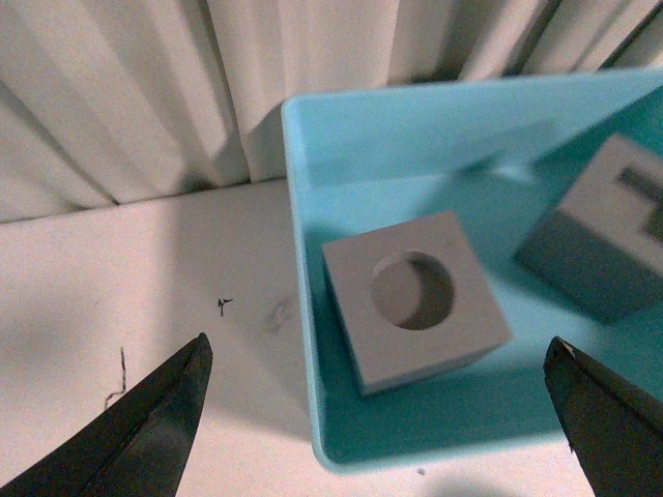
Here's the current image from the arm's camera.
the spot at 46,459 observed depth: 0.06 meters
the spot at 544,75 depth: 0.32 meters
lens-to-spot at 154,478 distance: 0.08 meters
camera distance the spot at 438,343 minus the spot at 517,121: -0.10 meters
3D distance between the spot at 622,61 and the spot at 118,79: 0.38 meters
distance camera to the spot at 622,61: 0.34 meters
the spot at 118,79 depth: 0.25 meters
